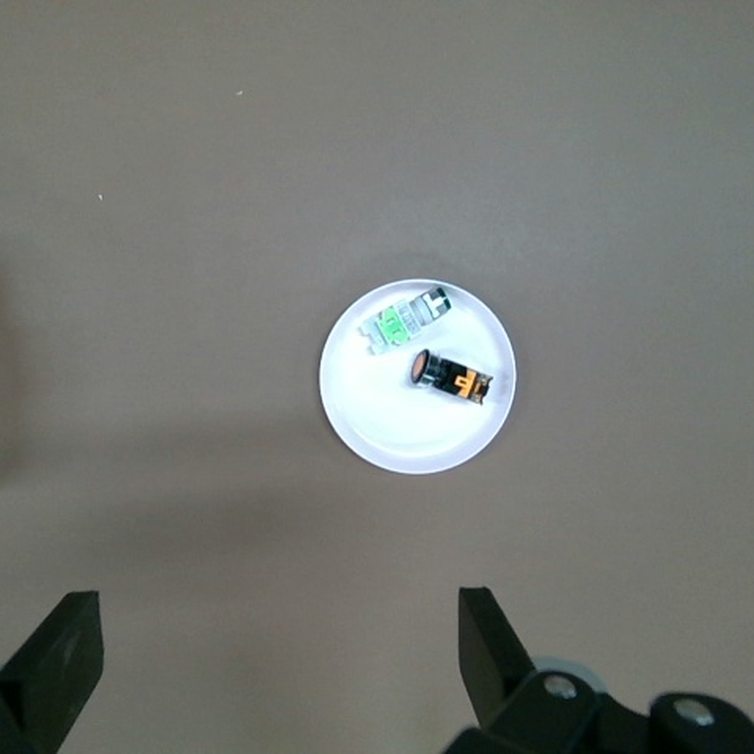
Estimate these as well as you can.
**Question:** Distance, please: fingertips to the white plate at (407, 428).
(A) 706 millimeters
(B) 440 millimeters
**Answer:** (B) 440 millimeters

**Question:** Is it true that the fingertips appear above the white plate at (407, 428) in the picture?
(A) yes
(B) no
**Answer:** (B) no

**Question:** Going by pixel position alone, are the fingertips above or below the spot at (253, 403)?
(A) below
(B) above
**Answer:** (A) below

